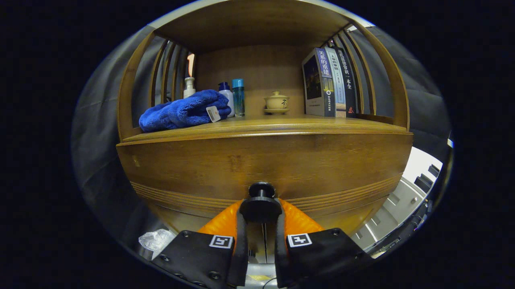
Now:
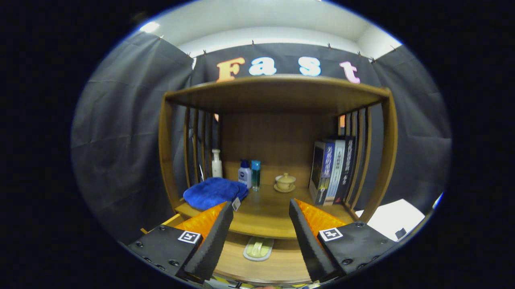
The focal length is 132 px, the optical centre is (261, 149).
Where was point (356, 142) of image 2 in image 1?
[345, 52]
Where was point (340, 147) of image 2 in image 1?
[332, 52]
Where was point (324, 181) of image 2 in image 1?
[327, 82]
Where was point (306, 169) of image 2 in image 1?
[299, 92]
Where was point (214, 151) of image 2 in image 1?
[187, 78]
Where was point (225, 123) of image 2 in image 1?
[200, 62]
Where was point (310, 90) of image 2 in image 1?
[290, 7]
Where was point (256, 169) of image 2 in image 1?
[238, 87]
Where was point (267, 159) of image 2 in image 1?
[251, 85]
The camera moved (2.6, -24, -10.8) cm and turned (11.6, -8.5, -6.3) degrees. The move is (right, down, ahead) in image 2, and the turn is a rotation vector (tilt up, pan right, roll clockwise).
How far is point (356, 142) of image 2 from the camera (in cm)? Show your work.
Same point in image 1: (345, 52)
Lens distortion: too large to triangulate
Depth by eye: about 34.5 cm
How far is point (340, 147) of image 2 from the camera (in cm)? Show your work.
Same point in image 1: (332, 52)
Lens distortion: too large to triangulate
Depth by eye: about 35.8 cm
